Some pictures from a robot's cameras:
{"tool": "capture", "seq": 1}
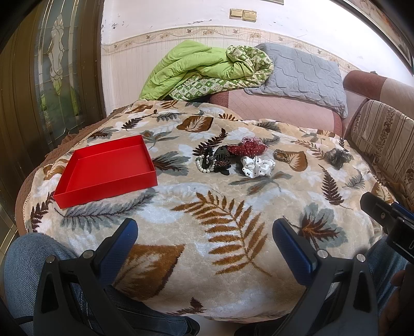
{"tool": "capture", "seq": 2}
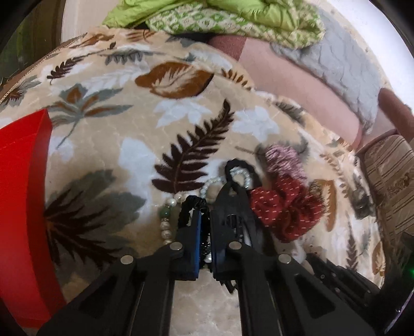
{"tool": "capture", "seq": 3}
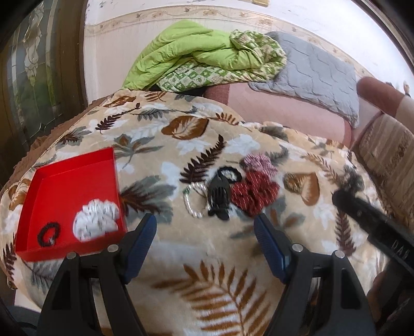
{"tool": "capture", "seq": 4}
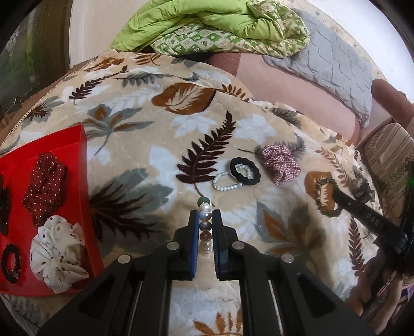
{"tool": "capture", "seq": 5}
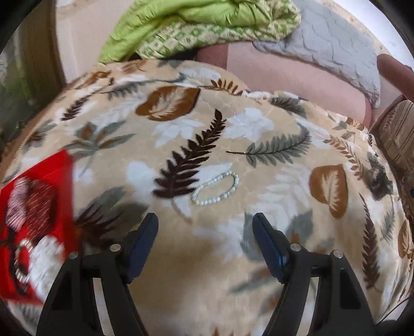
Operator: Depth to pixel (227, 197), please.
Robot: It's 210 millimetres away.
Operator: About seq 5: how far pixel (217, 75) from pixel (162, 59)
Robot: It's about 213 millimetres.
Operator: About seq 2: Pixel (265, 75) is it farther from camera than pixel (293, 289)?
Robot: yes
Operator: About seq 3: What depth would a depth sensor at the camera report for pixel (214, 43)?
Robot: Close to 496 millimetres.
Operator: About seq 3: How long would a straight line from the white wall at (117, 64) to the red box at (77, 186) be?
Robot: roughly 924 millimetres
